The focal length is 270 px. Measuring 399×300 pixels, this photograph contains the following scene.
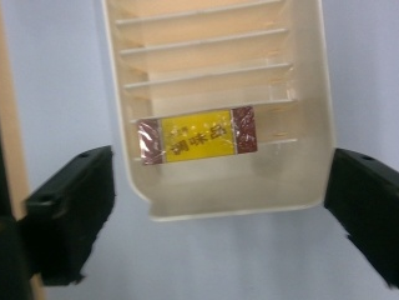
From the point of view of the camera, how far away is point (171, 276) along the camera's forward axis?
0.272 metres

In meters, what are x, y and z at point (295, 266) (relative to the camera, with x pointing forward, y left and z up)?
(0.270, -0.094, -0.115)

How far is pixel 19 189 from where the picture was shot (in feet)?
0.926

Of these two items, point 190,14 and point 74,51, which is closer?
point 190,14

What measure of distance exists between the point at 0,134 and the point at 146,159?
260mm

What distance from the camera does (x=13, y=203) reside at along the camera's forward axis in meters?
0.287

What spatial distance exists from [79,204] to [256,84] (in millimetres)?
201

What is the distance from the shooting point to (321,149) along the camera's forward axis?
18.0 cm

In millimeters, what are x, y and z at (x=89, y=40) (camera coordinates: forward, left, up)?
(255, 106, 104)

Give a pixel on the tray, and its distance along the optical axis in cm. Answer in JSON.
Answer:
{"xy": [309, 99], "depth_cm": 18.3}

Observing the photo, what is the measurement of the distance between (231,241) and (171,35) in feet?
0.641

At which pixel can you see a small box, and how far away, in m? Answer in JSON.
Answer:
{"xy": [197, 143], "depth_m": 0.135}

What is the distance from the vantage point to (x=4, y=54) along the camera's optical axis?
0.260 meters

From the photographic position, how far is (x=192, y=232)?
0.880 feet

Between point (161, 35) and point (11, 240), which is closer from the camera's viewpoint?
point (11, 240)

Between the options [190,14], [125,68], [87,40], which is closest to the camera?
[190,14]

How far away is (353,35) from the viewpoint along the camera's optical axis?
253 mm

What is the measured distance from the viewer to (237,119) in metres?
0.133

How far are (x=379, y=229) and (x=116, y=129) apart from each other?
232 mm
